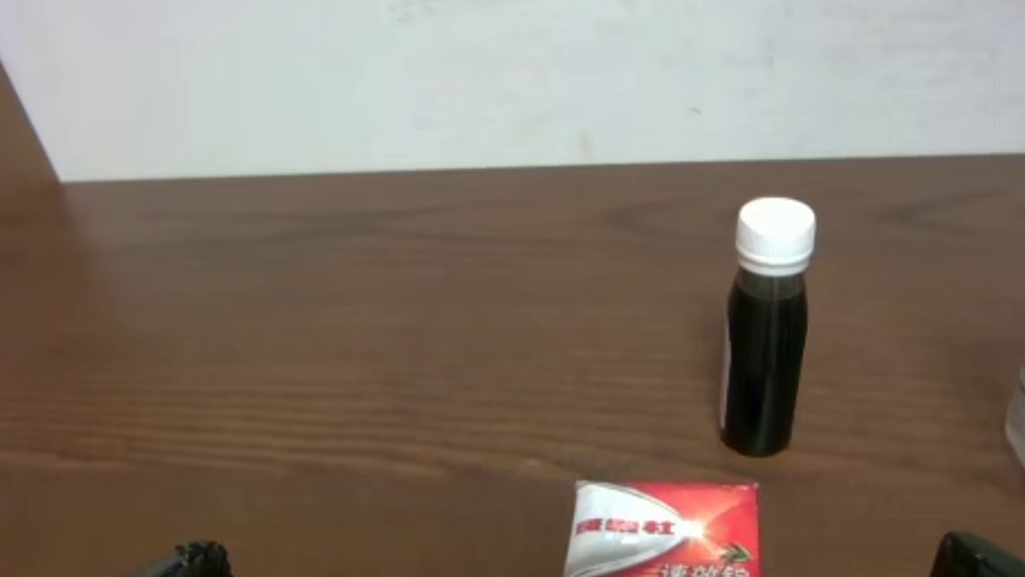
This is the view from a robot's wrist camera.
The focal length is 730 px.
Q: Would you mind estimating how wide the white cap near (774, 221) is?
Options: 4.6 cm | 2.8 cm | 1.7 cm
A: 2.8 cm
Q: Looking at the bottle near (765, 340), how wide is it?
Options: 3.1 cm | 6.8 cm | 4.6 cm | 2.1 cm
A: 3.1 cm
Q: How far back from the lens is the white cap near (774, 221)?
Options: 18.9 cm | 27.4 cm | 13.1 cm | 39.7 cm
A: 27.4 cm
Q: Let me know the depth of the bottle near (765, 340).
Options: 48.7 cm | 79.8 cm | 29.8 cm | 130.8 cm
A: 29.8 cm
